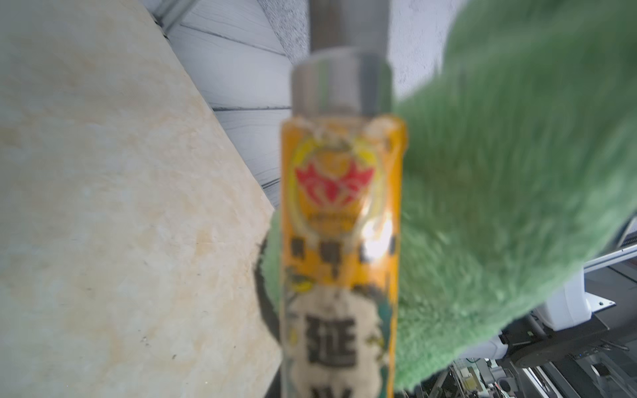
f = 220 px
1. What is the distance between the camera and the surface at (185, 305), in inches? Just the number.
11.1
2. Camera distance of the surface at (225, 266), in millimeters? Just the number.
364
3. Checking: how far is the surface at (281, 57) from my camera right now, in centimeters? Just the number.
52.6
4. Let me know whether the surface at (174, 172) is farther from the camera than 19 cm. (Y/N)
Y
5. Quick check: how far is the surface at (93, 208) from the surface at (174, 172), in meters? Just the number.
0.127
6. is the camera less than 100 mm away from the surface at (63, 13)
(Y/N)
N
